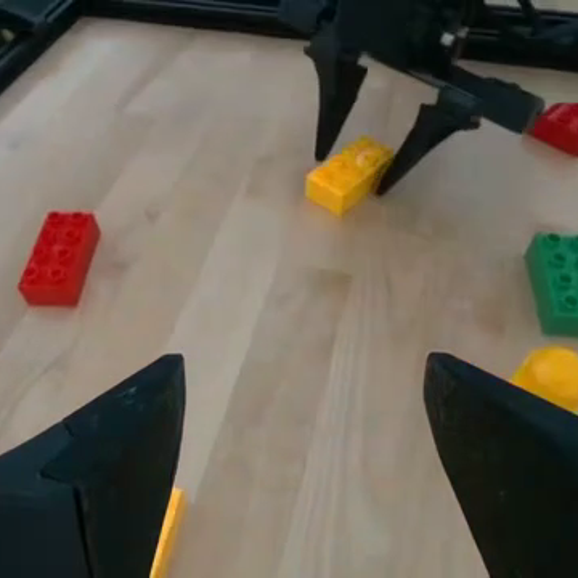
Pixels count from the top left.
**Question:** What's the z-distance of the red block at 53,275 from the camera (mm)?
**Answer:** 319 mm from the camera.

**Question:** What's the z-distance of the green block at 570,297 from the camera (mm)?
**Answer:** 293 mm from the camera.

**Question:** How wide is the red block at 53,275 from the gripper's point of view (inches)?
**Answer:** Roughly 1.4 in.

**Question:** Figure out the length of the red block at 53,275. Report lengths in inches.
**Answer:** It measures roughly 2.6 in.

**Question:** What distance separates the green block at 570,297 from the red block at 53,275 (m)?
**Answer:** About 0.305 m.

